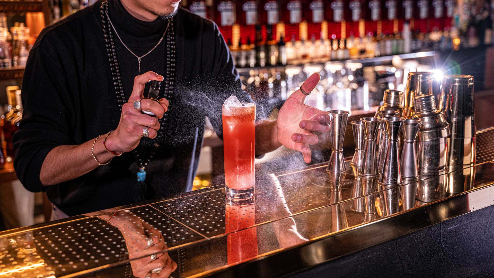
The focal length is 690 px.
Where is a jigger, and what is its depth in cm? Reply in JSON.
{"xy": [391, 153], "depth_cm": 117.0}
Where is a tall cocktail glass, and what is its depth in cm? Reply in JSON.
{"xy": [239, 150], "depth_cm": 109.2}
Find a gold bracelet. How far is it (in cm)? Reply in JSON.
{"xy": [93, 152], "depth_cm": 128.5}
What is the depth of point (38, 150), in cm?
132.8
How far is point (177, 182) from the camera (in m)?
1.561
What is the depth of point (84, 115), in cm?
146.0
